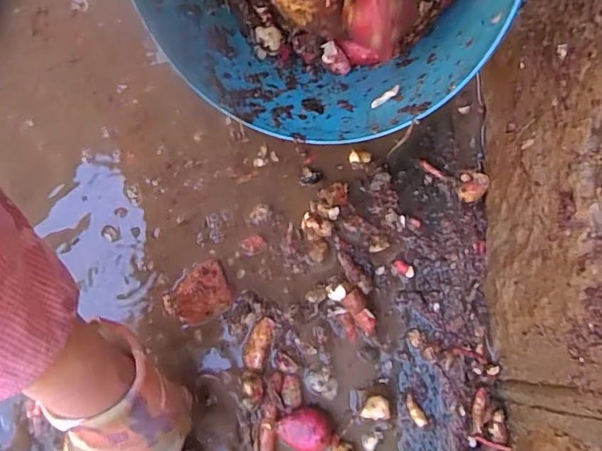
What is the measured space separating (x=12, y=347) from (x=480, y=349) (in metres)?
0.347

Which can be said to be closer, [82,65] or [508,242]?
[508,242]

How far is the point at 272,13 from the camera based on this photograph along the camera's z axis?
16.56 inches

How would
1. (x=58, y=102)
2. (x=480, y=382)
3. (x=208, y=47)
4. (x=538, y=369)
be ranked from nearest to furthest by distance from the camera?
(x=538, y=369), (x=208, y=47), (x=480, y=382), (x=58, y=102)

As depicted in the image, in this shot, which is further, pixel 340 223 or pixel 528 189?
pixel 340 223

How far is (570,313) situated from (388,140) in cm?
23.6

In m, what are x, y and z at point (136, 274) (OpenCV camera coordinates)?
(-0.145, 0.043, 0.439)

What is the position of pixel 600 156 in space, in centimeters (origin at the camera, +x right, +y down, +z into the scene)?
(18.3, -4.2, 30.5)

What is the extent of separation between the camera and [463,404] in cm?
41.3

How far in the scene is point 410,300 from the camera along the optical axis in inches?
16.98

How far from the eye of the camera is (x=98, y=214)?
448 millimetres

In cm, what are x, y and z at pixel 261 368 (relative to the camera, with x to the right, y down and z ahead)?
(-3.3, 12.1, 42.1)

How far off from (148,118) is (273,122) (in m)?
0.166

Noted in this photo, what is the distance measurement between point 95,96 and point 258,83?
183 mm

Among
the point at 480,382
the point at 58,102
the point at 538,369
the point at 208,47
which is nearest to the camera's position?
the point at 538,369

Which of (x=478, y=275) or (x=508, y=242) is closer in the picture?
(x=508, y=242)

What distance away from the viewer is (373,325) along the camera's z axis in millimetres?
421

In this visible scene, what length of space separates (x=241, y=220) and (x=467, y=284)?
0.678 feet

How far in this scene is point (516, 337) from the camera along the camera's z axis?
1.209ft

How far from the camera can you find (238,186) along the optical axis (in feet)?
1.523

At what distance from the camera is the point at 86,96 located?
18.91 inches

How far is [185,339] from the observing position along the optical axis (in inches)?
16.75

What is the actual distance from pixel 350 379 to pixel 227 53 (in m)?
0.286
